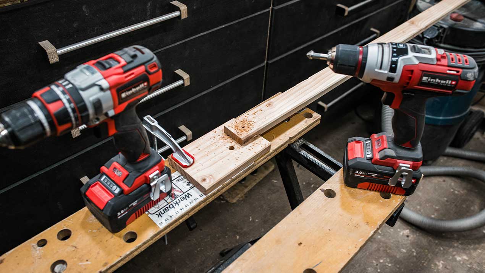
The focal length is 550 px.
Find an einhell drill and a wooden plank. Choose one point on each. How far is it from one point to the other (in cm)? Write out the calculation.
Einhell drill: pixel (407, 102), depth ≈ 78.2 cm
Wooden plank: pixel (319, 232), depth ≈ 77.9 cm
Difference in the image plane ≈ 22.4 cm
Depth difference = 78.2 − 77.9 = 0.3 cm
Straight-line distance = √(difference in the image plane² + depth difference²) = √(22.4² + 0.3²) = 22.4 cm
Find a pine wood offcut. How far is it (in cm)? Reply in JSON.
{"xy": [219, 158], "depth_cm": 83.4}
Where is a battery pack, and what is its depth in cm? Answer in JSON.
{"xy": [125, 189], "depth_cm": 73.4}
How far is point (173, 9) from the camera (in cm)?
89.2
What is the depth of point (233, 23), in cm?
99.8
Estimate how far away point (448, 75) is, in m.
0.74
